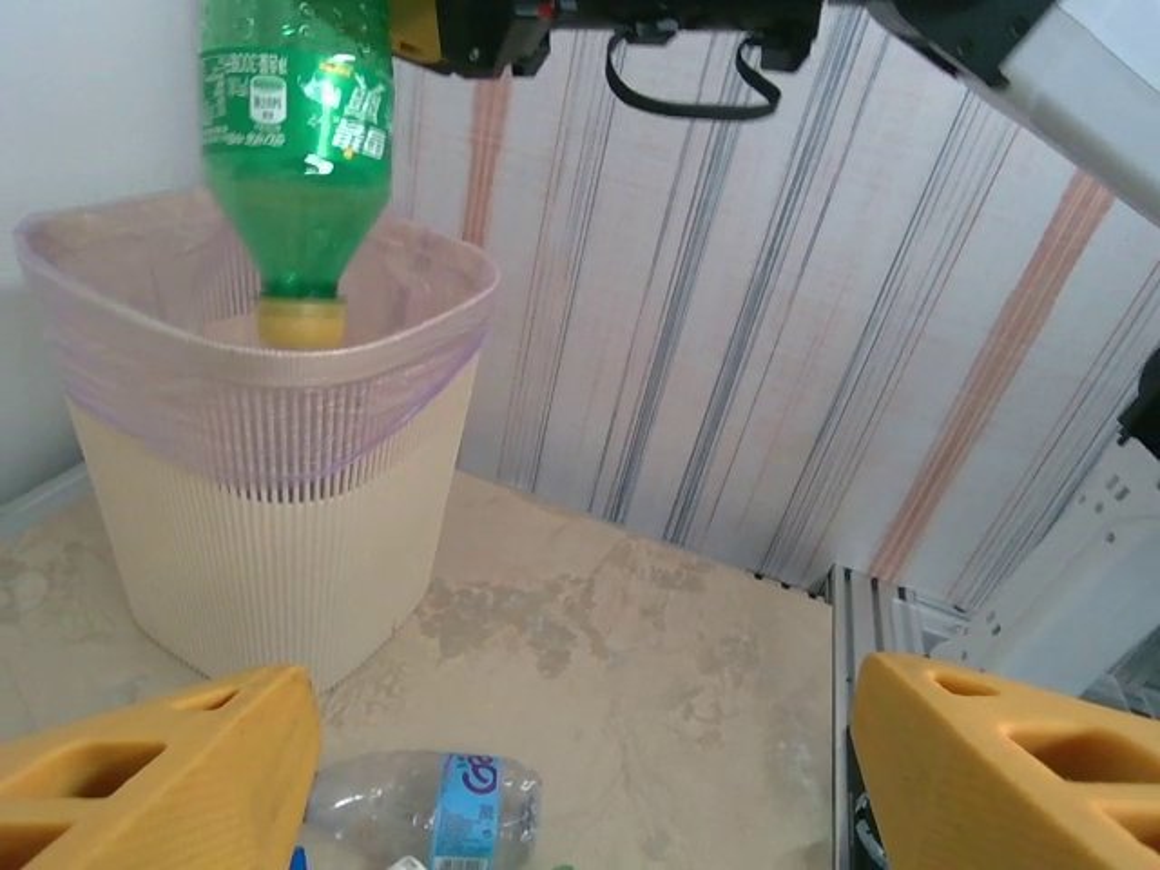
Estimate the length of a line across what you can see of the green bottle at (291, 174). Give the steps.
True size ≈ 6.1 cm
Edge pixels: (207, 174), (388, 174)
Apparent size = 388 - 207 = 181 px
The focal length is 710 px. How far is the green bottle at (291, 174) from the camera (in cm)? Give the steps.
Distance from the camera = focal length * true size / apparent size = 710 * 6.1 / 181 = 23.9 cm
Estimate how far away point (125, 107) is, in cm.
67.1
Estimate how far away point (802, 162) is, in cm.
61.9
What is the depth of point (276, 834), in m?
0.08
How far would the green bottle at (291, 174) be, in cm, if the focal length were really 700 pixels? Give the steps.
Distance from the camera = focal length * true size / apparent size = 700 * 6.1 / 181 = 23.6 cm
